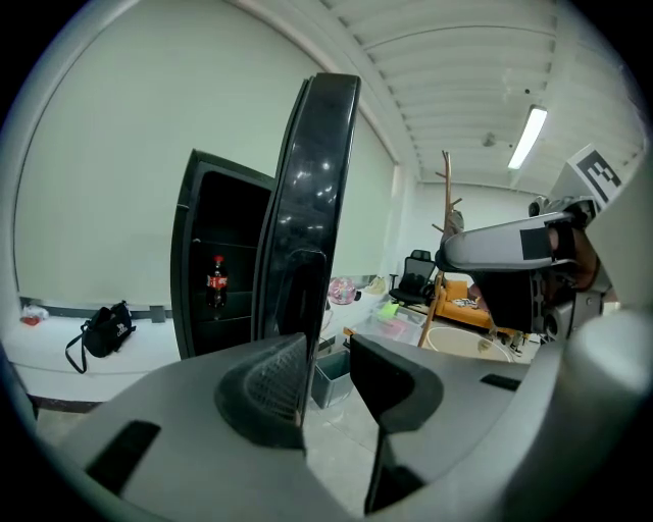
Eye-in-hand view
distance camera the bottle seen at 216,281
0.39 meters
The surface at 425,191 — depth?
2.89 meters
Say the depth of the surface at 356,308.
1.56 meters
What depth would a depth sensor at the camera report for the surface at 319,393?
0.68 meters
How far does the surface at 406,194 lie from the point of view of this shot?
2.34 meters
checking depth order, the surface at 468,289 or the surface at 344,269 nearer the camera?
the surface at 344,269
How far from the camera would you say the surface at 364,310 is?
1.71 meters
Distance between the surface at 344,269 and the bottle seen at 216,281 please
1.36 meters
